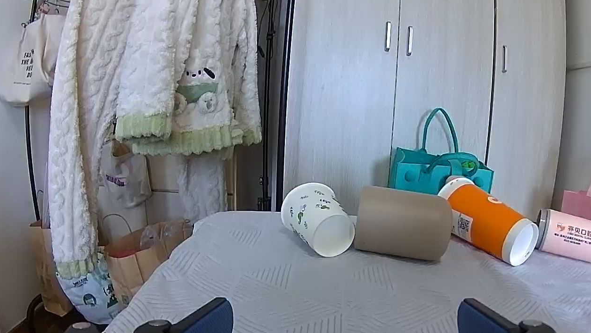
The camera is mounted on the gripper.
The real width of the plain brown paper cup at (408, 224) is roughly 2.8 inches.
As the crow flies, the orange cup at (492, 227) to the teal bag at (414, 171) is 21.0 inches.
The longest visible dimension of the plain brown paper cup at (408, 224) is 4.0 inches.
